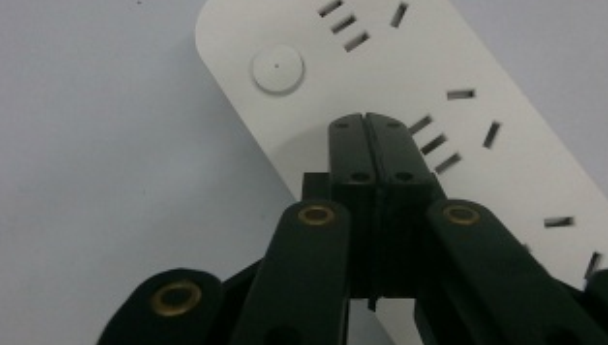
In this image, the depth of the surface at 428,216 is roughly 7.4 cm.
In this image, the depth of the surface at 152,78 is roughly 15.7 cm.
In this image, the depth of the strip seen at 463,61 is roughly 11.3 cm.
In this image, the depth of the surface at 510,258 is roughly 6.2 cm.
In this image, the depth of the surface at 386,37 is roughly 11.6 cm.
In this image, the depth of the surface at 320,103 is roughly 11.6 cm.
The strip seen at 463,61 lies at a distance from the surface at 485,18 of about 4.7 cm.
